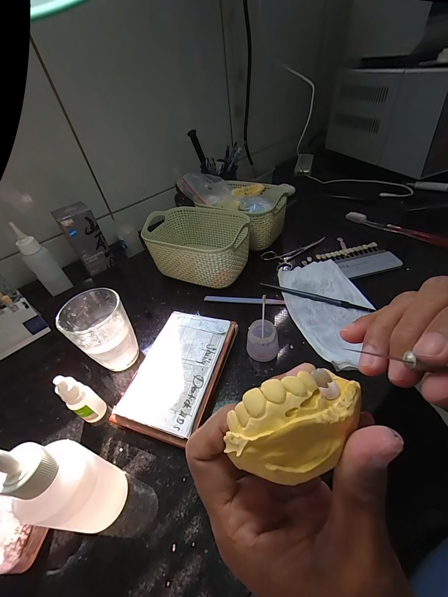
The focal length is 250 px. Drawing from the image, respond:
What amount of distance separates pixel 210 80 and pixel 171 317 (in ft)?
2.15

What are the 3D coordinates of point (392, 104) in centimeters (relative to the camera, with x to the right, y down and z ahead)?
(39.6, -45.5, 58.7)

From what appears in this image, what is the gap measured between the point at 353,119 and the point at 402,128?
12.5 cm

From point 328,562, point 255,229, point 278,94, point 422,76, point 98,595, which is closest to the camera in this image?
point 328,562

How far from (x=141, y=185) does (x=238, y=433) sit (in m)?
0.72

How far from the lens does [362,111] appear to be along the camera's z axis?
0.64 meters

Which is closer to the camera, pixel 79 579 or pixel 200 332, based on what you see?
pixel 79 579

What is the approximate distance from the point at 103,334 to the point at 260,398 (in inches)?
8.50

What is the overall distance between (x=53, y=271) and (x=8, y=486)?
39.0cm

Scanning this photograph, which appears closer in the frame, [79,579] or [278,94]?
[79,579]

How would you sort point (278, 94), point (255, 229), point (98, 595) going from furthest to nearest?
point (278, 94)
point (255, 229)
point (98, 595)

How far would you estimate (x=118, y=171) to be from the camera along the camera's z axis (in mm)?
657

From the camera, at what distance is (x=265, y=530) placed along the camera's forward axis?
10.9 cm

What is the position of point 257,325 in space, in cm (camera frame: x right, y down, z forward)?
(4.1, 3.4, 30.9)

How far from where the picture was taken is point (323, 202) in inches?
24.75

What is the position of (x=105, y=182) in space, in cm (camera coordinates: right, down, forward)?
(-31.4, -30.9, 66.4)

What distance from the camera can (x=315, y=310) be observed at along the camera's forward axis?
0.35 m

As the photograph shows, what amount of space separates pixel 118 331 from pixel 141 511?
0.553ft

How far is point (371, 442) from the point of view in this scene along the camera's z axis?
0.09 m

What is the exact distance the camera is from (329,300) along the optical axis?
35.8 centimetres

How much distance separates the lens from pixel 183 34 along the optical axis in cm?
60.7

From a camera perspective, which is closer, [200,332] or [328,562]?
[328,562]

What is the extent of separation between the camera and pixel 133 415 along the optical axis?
0.26 m
